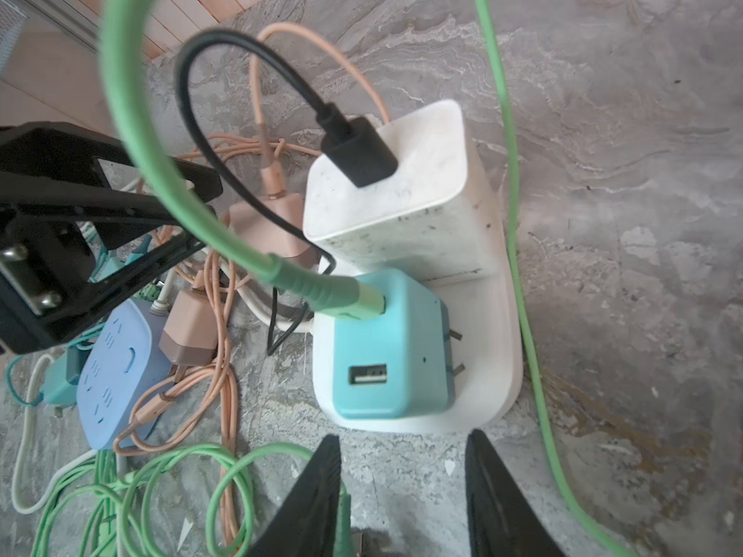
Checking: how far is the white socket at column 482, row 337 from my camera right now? 11.9 cm
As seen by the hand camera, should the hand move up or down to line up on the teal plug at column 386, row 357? up
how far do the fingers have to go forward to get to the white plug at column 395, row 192 2.4 cm
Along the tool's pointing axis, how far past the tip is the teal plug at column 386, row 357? 0.6 cm
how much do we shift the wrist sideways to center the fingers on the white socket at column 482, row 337 right: 3.5 cm
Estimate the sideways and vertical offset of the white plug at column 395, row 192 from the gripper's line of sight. right: 0.1 cm / up: 6.7 cm
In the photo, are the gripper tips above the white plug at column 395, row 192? no
